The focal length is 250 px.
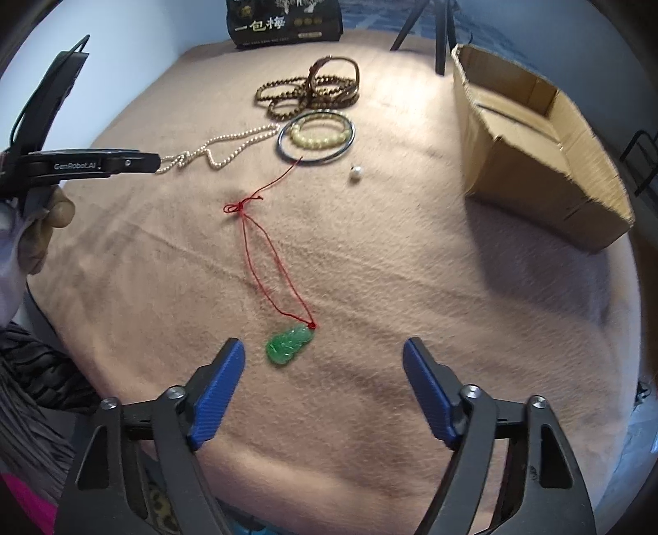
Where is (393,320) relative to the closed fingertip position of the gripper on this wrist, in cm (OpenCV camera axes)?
(4.0, -0.9, 1.4)

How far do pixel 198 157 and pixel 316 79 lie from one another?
6.89 inches

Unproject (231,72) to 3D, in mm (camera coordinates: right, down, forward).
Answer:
(-162, -353, 317)

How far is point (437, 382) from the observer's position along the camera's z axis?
0.08m

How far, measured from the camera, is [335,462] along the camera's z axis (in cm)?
11.6

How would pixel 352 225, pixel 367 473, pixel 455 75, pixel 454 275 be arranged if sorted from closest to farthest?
1. pixel 367 473
2. pixel 454 275
3. pixel 352 225
4. pixel 455 75

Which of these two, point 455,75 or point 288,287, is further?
point 455,75

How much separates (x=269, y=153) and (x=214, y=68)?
373 millimetres

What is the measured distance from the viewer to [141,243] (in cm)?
18.9

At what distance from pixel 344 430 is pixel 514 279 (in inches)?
5.92

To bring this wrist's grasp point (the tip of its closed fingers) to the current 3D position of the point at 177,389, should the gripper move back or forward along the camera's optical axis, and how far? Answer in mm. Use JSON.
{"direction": "back", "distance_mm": 60}

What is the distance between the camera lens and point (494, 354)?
0.415ft

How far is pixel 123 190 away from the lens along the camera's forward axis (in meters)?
0.23

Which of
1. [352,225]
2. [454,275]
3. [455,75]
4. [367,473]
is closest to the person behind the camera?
[367,473]

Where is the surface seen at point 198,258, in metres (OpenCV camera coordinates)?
(-0.094, -0.012, 0.173)

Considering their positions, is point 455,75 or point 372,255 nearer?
point 372,255

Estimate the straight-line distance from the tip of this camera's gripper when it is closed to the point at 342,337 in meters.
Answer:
0.02

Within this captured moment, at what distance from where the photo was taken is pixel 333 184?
0.604 feet

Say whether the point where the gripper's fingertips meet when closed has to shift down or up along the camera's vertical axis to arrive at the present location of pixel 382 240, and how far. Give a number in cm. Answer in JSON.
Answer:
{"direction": "up", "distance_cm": 5.9}

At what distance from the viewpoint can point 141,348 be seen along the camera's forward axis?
152 millimetres

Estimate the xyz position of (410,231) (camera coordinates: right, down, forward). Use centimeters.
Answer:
(5.9, -2.8, 16.3)

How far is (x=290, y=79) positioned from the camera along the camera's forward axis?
0.846ft

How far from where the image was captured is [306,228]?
172 millimetres

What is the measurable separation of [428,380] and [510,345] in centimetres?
9.6

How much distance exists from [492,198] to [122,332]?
314mm

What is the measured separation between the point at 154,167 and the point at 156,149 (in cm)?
11.4

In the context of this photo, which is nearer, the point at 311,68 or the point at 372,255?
the point at 372,255
